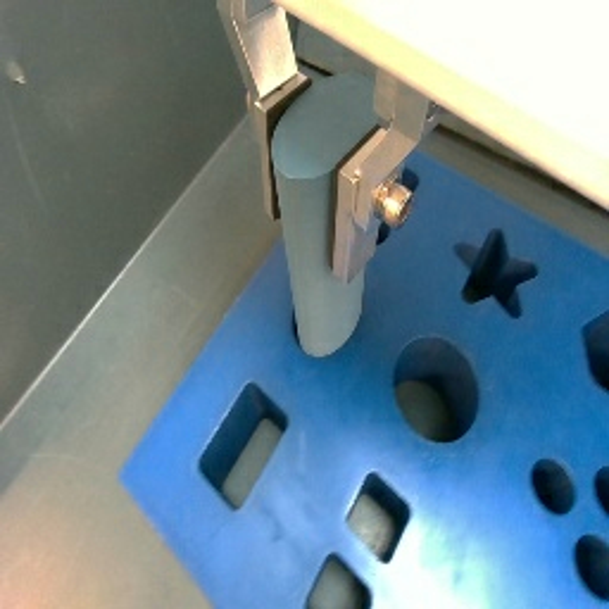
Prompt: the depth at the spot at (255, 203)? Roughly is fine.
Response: 31 centimeters

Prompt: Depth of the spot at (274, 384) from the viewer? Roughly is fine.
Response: 19 centimeters

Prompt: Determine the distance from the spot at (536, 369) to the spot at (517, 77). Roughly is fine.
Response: 16 centimeters

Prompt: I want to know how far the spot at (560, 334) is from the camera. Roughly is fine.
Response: 19 centimeters

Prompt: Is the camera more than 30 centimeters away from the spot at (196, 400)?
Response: No

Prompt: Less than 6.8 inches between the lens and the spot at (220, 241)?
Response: No

